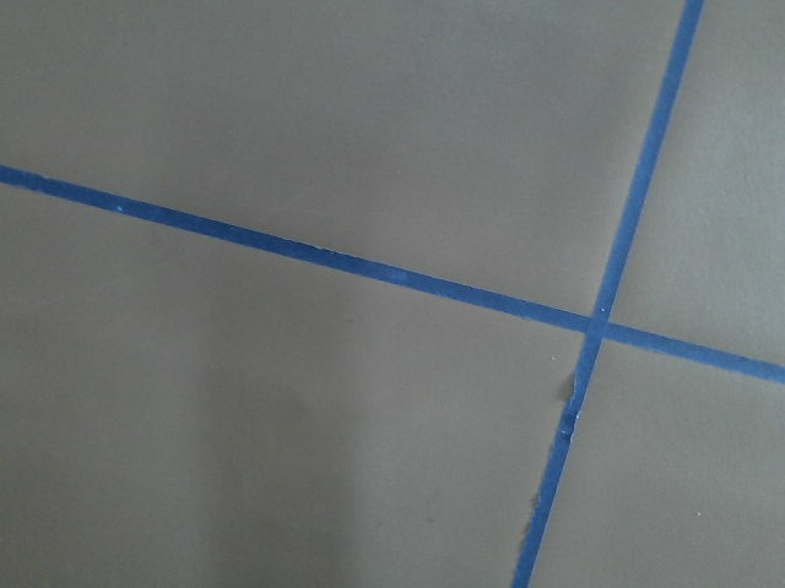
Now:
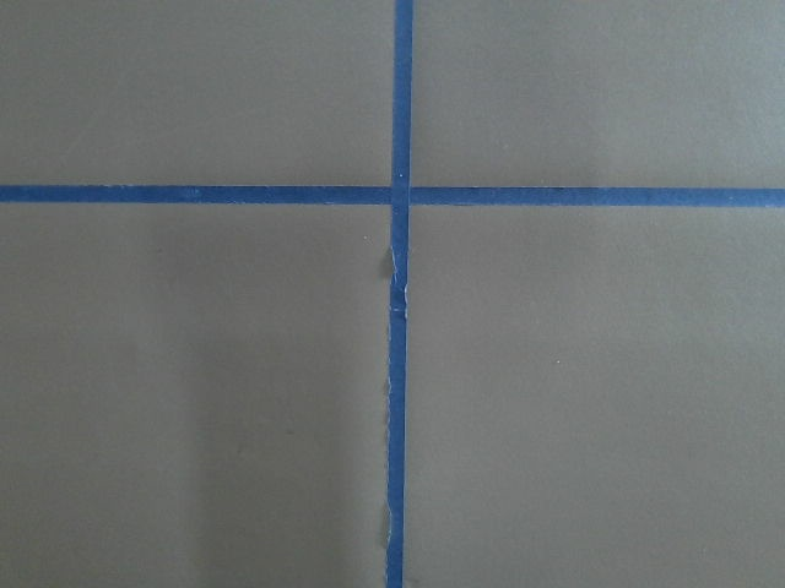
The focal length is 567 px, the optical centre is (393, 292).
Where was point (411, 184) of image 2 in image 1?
[610, 320]
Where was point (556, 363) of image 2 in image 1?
[696, 514]
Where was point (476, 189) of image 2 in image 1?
[669, 339]
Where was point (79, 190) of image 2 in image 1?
[287, 244]
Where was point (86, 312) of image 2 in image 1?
[263, 363]
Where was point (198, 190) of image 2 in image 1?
[404, 274]
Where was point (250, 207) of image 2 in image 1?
[451, 303]
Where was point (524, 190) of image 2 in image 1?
[712, 351]
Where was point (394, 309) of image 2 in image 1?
[561, 430]
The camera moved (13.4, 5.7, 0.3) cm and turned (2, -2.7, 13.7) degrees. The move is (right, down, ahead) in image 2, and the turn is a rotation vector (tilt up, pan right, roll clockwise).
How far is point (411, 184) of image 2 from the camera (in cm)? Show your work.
In image 1: (610, 320)
Lens distortion: small
With the camera's turn undone = (610, 320) rotated by (-2, 2.7, -13.7) degrees = (644, 284)
Parallax in x = 644 - 411 = 233 px
Pixels from centre = 644 - 393 = 251 px
Depth = (focal length * move right - pixels from centre * move ahead) / parallax = (567 * 13.4 - 251 * 0.3) / 233 = (7597.8 - 75.3) / 233 = 7522.5 / 233 = 32.3 cm
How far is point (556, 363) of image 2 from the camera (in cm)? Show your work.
In image 1: (696, 514)
Lens distortion: small
With the camera's turn undone = (696, 514) rotated by (-2, 2.7, -13.7) degrees = (784, 459)
Parallax in x = 784 - 556 = 228 px
Pixels from centre = 784 - 393 = 391 px
Depth = (focal length * move right - pixels from centre * move ahead) / parallax = (567 * 13.4 - 391 * 0.3) / 228 = (7597.8 - 117.3) / 228 = 7480.5 / 228 = 32.8 cm
